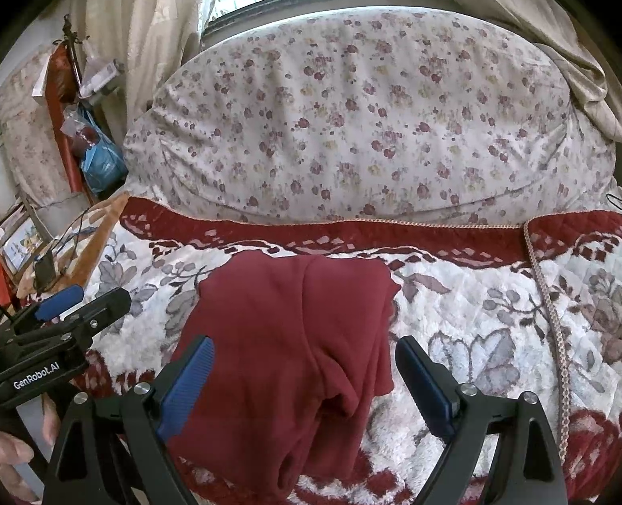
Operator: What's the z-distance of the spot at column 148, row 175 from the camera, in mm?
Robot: Roughly 679 millimeters.
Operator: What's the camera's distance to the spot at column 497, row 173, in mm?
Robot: About 376 millimeters from the camera.
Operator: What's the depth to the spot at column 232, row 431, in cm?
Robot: I'd estimate 14.2 centimeters.
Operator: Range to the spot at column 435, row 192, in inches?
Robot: 16.8 inches from the camera.
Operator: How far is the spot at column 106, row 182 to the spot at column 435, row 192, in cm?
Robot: Roughly 126.0 centimeters in a straight line.
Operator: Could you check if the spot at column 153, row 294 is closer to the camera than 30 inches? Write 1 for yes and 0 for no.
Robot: 1
